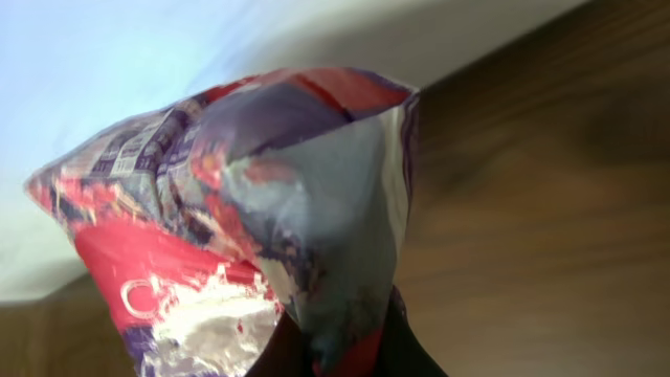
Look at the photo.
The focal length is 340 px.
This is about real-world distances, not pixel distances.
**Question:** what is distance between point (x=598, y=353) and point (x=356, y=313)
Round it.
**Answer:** About 20 cm.

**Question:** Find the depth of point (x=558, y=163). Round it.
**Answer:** About 21 cm.

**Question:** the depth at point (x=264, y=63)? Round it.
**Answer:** About 20 cm.

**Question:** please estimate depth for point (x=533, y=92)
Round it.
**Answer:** About 23 cm.

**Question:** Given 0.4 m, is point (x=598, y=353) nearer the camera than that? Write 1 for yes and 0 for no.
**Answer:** 1

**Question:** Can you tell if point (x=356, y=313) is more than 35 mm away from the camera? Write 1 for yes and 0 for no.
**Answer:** 1

